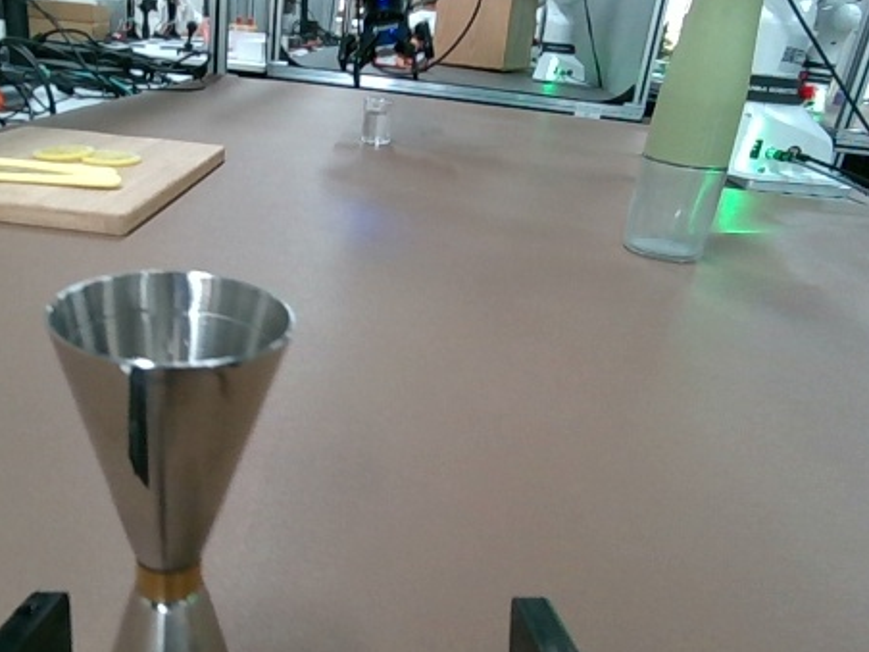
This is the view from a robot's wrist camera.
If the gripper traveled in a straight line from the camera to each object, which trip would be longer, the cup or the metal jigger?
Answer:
The cup
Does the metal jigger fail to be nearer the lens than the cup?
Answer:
No
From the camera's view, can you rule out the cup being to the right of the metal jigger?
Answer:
No
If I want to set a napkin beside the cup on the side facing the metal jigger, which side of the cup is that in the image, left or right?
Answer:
Left
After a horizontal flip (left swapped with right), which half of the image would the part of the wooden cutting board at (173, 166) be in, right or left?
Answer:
Right
